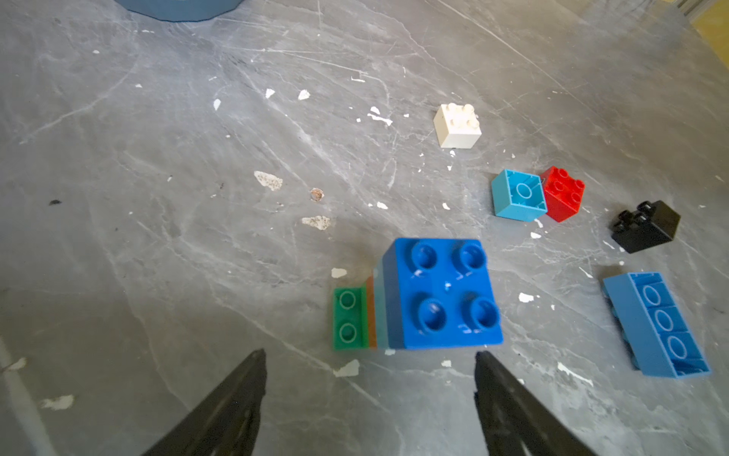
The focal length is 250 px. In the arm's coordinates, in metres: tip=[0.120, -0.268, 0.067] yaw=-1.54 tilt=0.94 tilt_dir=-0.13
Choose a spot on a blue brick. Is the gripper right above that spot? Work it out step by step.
Blue brick: at (517, 190)
Going straight down, the gripper lands at: (343, 360)
Offset right in the image ≈ 0.131 m
Offset up in the image ≈ 0.111 m
Image right, in the arm's axes = (cos(yaw), sin(yaw)) = (cos(-1.54), sin(-1.54)) = (0.031, -1.000)
Image up, in the arm's axes = (-sin(yaw), cos(yaw)) = (1.000, 0.031)
Move = offset right · image right + offset up · image up = 0.131 · (0.031, -1.000) + 0.111 · (1.000, 0.031) = (0.115, -0.128) m
New position = tip + move = (0.120, -0.268) + (0.115, -0.128) = (0.235, -0.396) m
Distance to move = √(0.115² + (-0.128)²) = 0.172 m
Lined up (within 0.02 m)? 0.172 ≥ 0.02, so no
